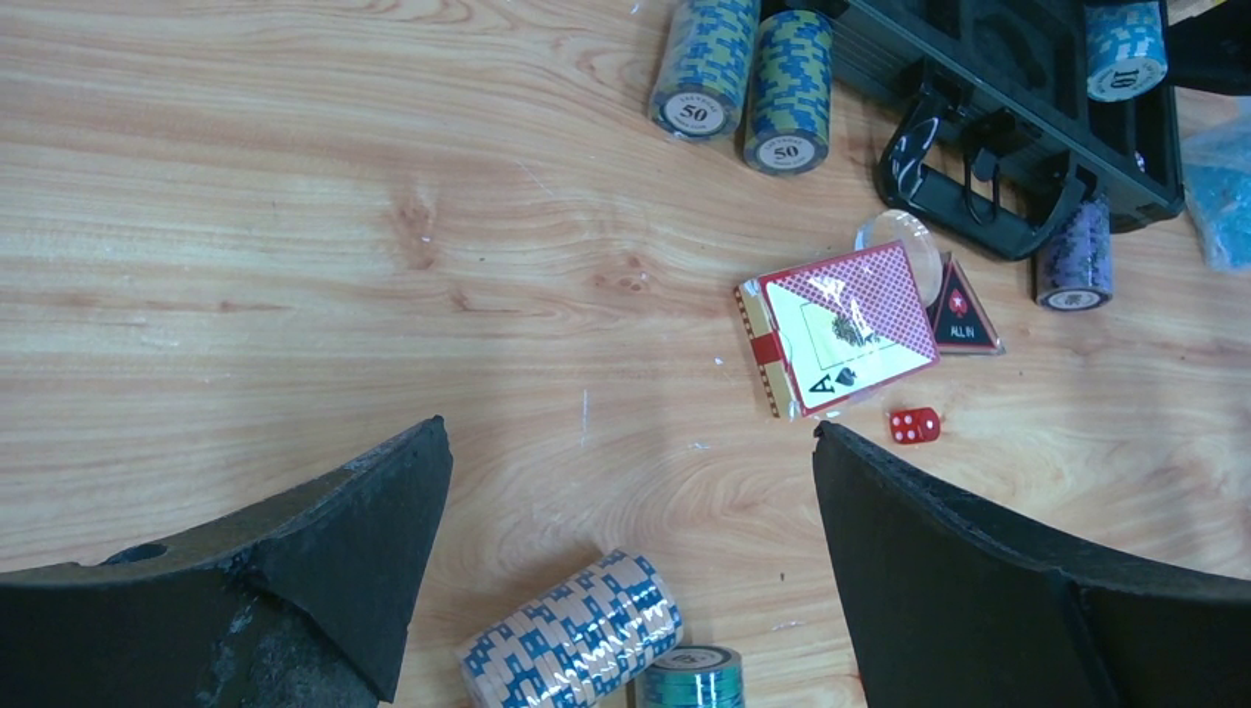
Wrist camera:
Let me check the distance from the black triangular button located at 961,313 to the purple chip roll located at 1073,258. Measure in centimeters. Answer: 9.2
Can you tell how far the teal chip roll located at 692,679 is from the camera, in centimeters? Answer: 21.8
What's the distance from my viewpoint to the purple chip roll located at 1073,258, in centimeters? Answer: 38.7
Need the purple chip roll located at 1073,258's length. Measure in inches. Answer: 2.4
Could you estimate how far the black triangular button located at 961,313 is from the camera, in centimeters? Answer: 36.2
